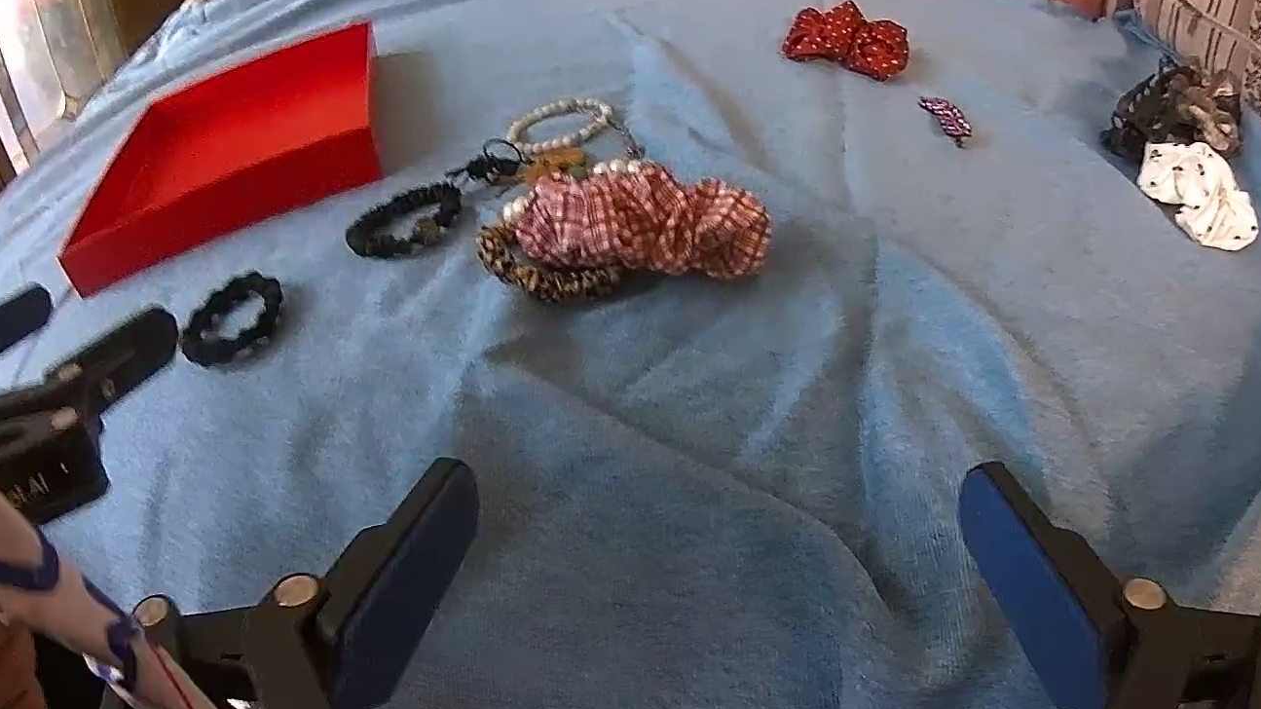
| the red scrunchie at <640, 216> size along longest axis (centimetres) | 9.3 |
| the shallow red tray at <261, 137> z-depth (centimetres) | 33.5 |
